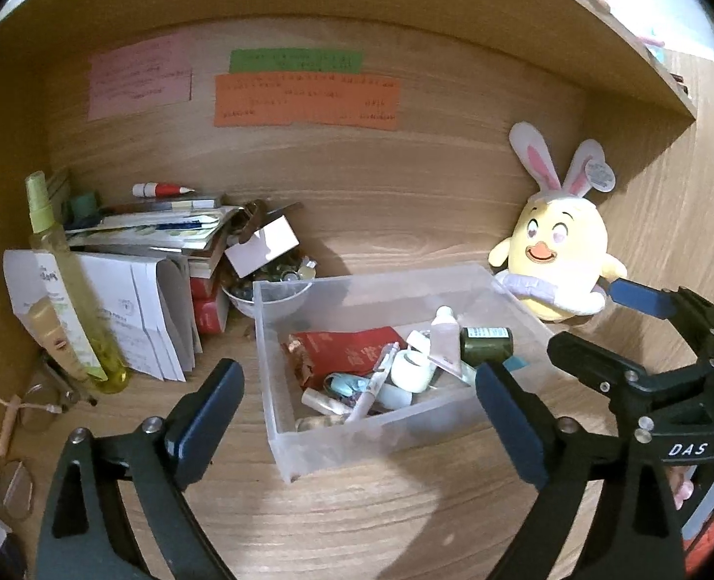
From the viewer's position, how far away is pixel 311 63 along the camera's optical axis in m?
0.258

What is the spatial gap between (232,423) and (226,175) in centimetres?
26.6

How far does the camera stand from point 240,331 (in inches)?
12.82

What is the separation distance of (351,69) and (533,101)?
0.872 ft

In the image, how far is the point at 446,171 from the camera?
0.364m

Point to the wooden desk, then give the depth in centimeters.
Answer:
(361, 526), 16.8 centimeters

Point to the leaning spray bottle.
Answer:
(73, 295)

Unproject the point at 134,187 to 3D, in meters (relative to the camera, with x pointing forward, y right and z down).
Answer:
(0.277, -0.270, -0.121)

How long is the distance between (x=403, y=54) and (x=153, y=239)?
1.072 ft

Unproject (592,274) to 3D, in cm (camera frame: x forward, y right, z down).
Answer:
(30.1, 30.2, -1.7)

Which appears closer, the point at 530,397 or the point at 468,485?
the point at 530,397

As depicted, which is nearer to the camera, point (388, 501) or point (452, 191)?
point (388, 501)

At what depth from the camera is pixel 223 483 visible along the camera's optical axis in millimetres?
182

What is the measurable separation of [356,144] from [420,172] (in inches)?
3.60

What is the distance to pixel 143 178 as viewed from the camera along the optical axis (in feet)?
0.925

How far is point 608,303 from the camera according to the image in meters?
0.339

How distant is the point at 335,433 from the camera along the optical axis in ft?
0.527

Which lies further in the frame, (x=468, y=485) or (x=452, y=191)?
(x=452, y=191)

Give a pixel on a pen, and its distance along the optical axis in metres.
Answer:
(375, 384), 0.246 metres

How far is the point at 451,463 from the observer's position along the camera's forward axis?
0.702 ft

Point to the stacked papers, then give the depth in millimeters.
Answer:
[139, 315], 204 millimeters
